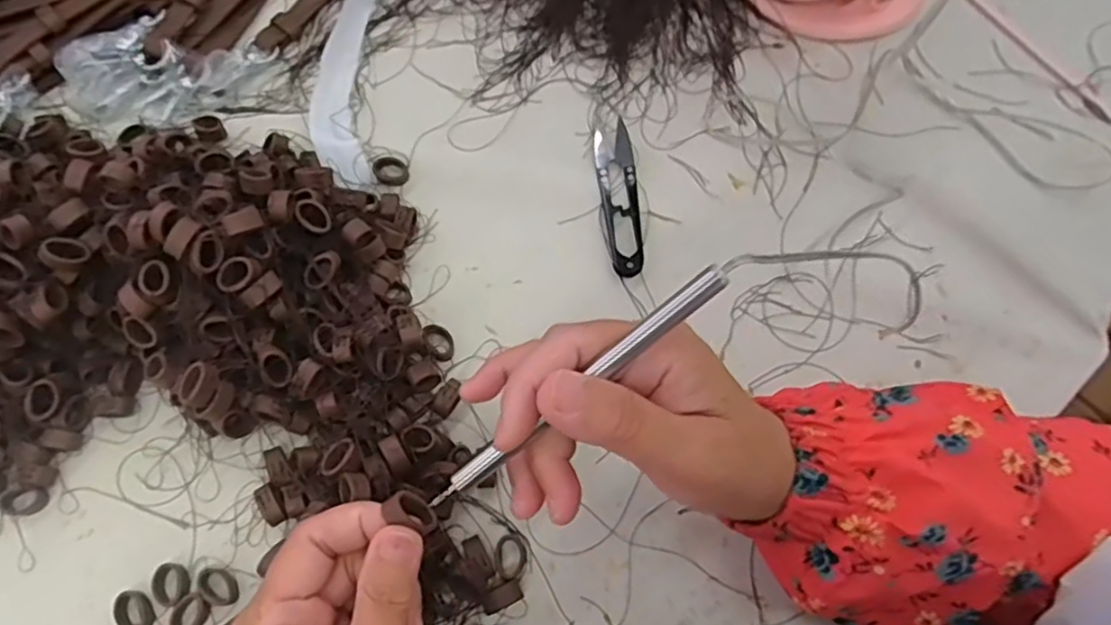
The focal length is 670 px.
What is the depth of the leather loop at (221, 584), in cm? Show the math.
Edge pixels: (196, 586), (239, 586)
True size ≈ 2.1 cm
Size in the image = 239 - 196 = 43 px
Depth = focal length * true size / size in the image = 670 * 2.1 / 43 = 32.7 cm
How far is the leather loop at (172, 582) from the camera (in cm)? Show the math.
Edge pixels: (169, 562), (169, 608)
True size ≈ 2.3 cm
Size in the image = 608 - 562 = 46 px
Depth = focal length * true size / size in the image = 670 * 2.3 / 46 = 33.5 cm
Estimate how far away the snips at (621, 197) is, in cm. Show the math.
Edge pixels: (608, 119), (629, 279)
True size ≈ 9.7 cm
Size in the image = sqrt((629 - 608)^2 + (279 - 119)^2) = 161 px
Depth = focal length * true size / size in the image = 670 * 9.7 / 161 = 40.4 cm
